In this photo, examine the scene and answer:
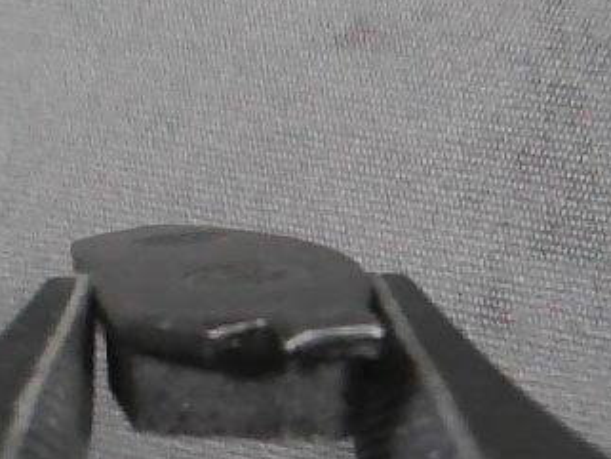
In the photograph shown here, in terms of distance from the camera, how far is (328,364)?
10.3 centimetres

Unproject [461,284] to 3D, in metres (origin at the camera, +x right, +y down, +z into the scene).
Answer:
(0.041, 0.014, 0.261)

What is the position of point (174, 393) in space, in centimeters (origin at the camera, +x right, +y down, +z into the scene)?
(-1.4, 1.8, 10.4)

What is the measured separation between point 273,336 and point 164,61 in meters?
0.179

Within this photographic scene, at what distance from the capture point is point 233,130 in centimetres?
26.5

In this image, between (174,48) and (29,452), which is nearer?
(29,452)

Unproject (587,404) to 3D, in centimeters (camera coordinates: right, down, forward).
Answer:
(7.2, 4.4, 26.0)

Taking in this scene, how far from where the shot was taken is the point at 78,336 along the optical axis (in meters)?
0.103

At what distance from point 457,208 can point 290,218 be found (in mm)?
45

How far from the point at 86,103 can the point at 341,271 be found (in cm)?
16.4

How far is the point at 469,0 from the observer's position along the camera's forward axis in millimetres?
260

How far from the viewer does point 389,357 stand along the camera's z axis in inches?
4.11

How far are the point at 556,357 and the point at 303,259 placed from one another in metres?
0.148

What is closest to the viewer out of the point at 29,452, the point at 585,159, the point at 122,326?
the point at 29,452

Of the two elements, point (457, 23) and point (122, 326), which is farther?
point (457, 23)

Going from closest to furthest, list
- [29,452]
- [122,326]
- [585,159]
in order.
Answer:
[29,452] → [122,326] → [585,159]

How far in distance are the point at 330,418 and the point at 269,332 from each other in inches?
0.53

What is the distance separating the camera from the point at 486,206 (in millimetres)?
260

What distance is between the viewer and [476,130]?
0.260 meters

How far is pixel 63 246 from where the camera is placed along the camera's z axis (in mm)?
268

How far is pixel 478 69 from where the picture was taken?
0.260 meters

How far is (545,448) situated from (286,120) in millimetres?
189
